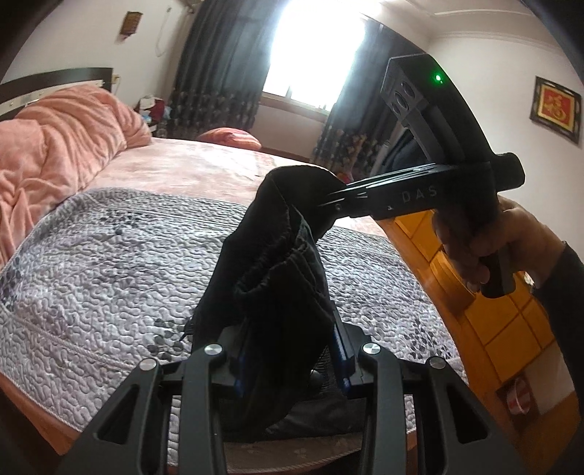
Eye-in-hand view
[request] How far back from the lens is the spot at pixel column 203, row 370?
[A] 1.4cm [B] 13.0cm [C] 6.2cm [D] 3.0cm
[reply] [C] 6.2cm
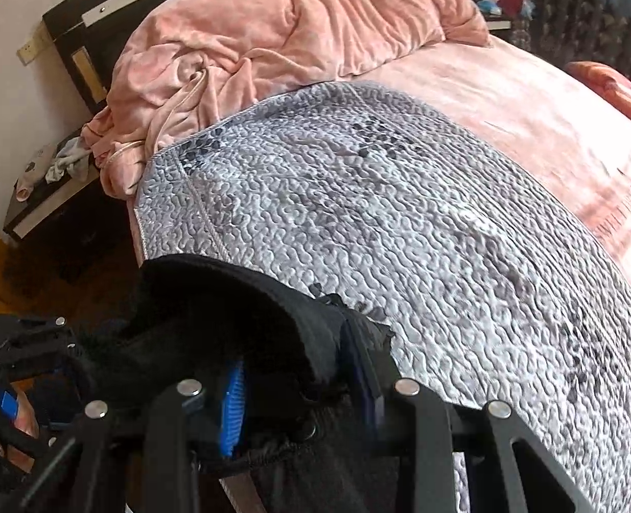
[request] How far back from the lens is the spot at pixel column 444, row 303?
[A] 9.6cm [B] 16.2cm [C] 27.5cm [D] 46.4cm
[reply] [D] 46.4cm
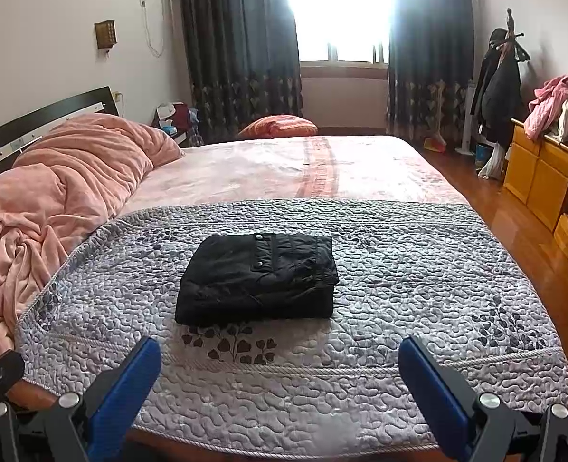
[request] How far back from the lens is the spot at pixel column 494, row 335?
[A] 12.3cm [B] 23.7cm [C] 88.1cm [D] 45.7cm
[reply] [D] 45.7cm
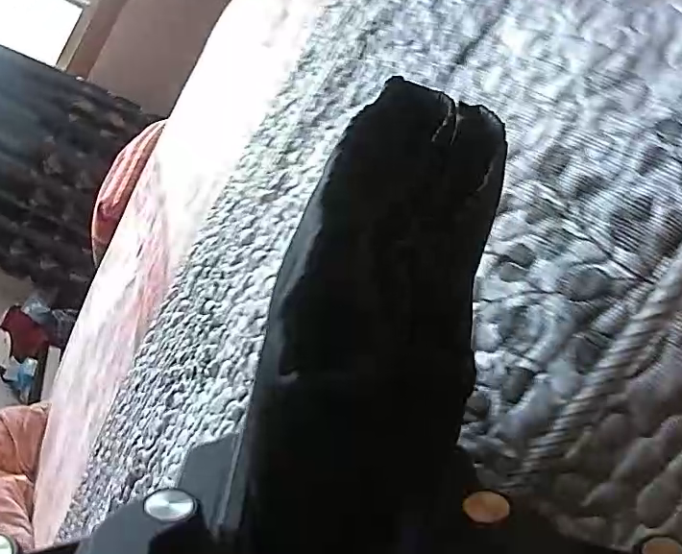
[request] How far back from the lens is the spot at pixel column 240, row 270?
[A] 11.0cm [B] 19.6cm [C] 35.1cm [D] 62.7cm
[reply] [D] 62.7cm
